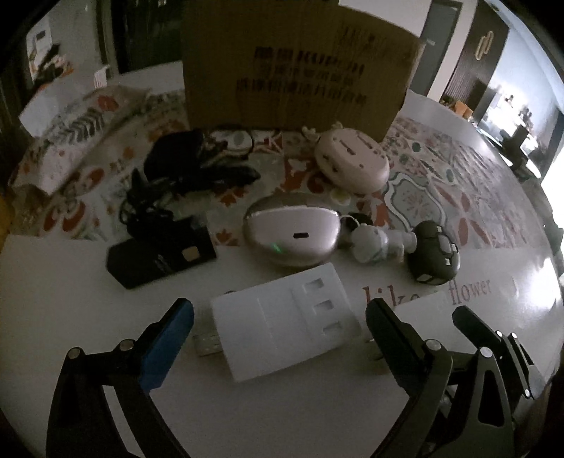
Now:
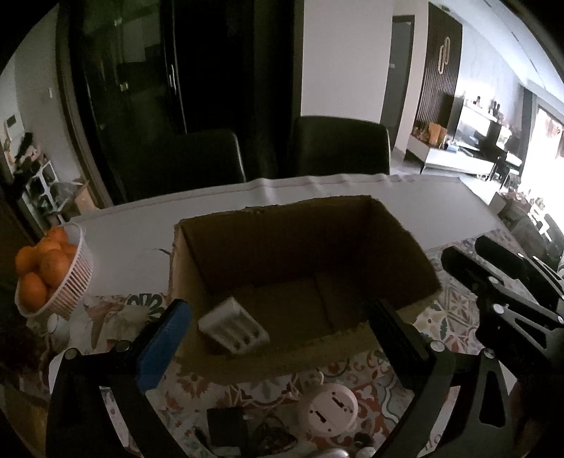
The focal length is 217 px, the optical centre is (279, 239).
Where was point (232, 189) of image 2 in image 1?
hidden
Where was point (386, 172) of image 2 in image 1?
hidden
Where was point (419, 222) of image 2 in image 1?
[424, 114]
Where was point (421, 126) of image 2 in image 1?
[448, 100]
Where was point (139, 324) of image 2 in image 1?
[135, 97]
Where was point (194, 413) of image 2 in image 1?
[146, 158]
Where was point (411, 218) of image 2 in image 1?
[417, 109]
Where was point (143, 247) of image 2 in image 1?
[159, 79]
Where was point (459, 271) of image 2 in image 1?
on the gripper
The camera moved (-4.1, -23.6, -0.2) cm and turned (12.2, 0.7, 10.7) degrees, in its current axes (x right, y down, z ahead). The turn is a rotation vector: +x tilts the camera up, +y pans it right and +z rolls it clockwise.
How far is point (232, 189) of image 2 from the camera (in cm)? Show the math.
Match in image 1: hidden, so can't triangulate
Depth ≈ 50.8 cm
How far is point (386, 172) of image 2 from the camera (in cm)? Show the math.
Match in image 1: hidden, so can't triangulate
Depth ≈ 71.7 cm
